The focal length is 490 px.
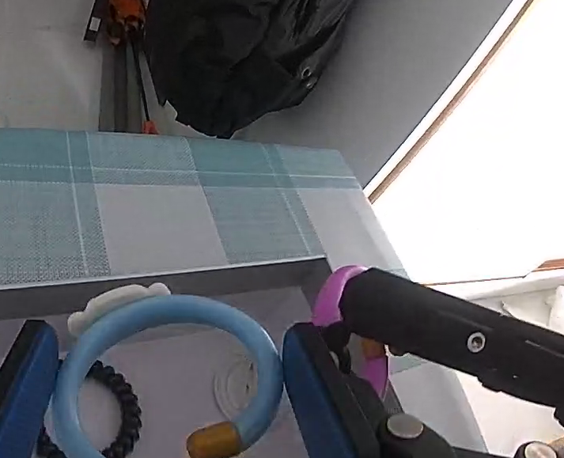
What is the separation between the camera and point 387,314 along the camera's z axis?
12.9cm

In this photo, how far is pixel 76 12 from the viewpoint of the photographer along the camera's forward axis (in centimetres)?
110.0

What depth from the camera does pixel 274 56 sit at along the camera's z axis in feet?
1.608

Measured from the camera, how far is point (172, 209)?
0.942 ft

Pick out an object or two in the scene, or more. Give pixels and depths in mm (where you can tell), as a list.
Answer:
- flat white disc [239, 380]: 235 mm
- purple bracelet [329, 299]

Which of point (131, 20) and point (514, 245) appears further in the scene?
point (131, 20)

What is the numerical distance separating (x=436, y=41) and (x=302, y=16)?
0.137 m

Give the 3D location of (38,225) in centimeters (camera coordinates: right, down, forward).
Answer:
(-12.6, -0.1, 23.3)

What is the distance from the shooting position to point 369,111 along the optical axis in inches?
20.24

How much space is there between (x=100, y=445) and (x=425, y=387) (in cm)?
20.5

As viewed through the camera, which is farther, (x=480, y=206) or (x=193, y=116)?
(x=480, y=206)

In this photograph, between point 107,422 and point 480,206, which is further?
point 480,206

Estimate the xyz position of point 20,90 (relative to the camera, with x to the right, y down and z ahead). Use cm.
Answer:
(-51.2, -28.1, 84.6)

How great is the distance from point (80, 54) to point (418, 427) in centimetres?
112.1

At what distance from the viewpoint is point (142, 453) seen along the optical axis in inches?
7.50

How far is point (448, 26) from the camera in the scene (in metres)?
0.419

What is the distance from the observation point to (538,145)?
584 mm

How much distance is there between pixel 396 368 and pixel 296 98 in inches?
13.98
